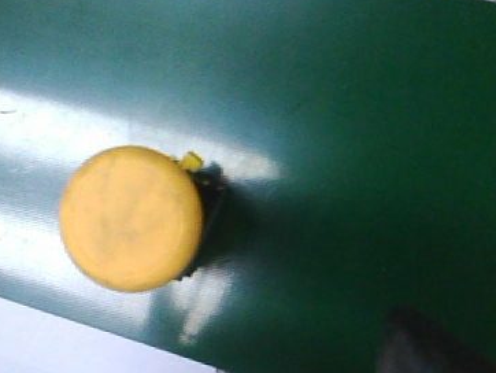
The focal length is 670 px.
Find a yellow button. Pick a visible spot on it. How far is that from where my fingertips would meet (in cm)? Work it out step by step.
Where the fingertips would meet: pixel (177, 368), depth ≈ 11.7 cm
Yellow button: pixel (130, 210), depth ≈ 15.6 cm
Forward = object depth - fingertip depth = 15.6 - 11.7 = 3.9 cm
Right of the fingertips ≈ -1.1 cm
Down from the fingertips ≈ -2.6 cm
Straight-line distance = sqrt(forward^2 + right^2 + down^2) = sqrt(3.9^2 + (-1.1)^2 + (-2.6)^2) = 4.8 cm
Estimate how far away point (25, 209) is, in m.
0.25
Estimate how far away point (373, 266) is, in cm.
23.1
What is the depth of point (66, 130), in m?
0.25
